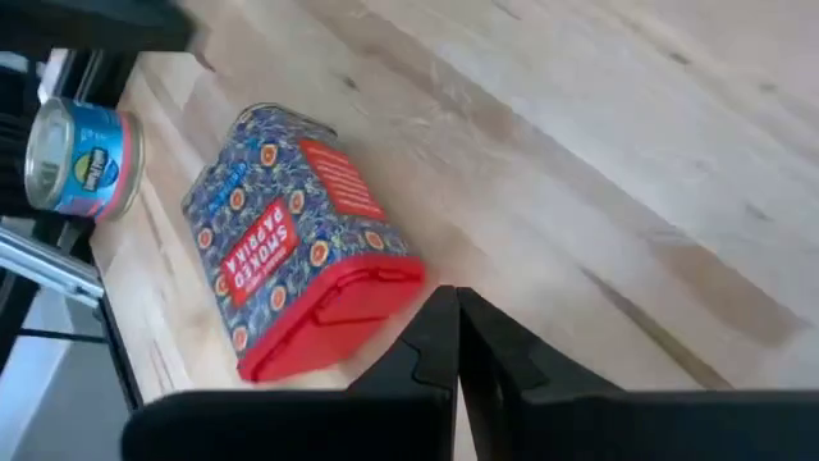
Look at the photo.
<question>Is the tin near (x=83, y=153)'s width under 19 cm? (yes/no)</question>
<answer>Yes</answer>
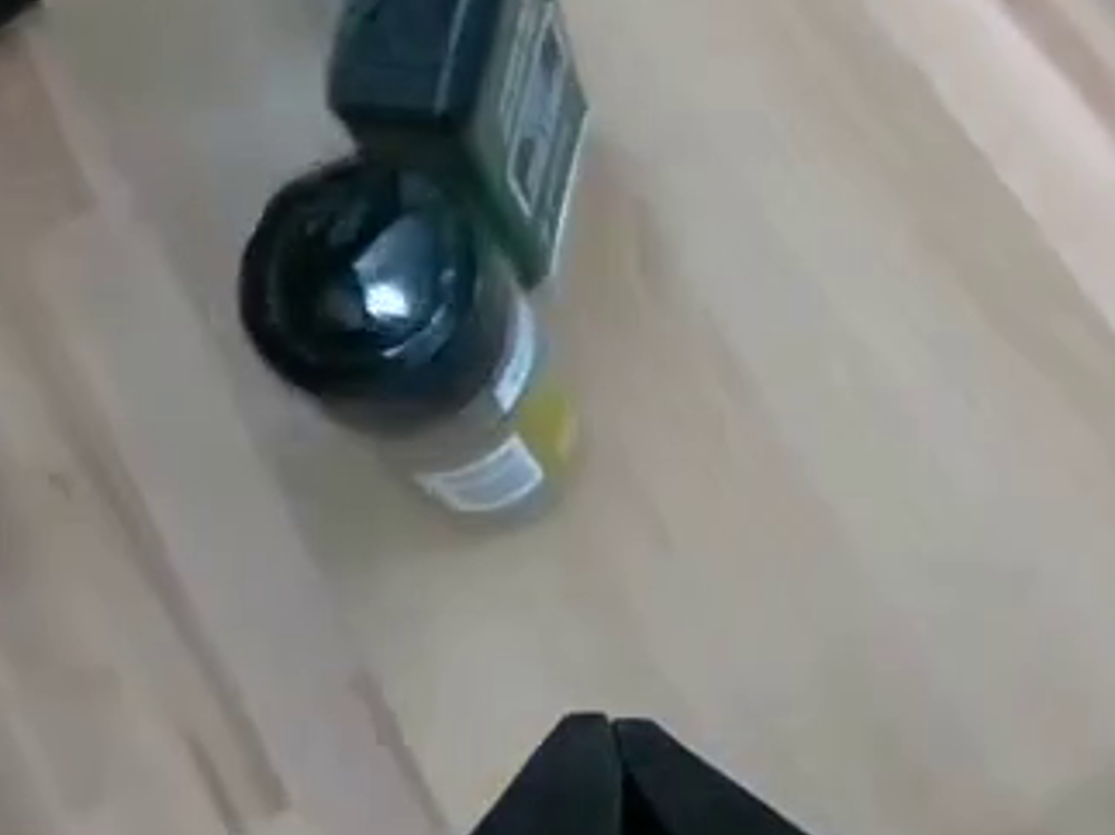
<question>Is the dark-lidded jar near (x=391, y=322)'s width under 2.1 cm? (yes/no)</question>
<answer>No</answer>
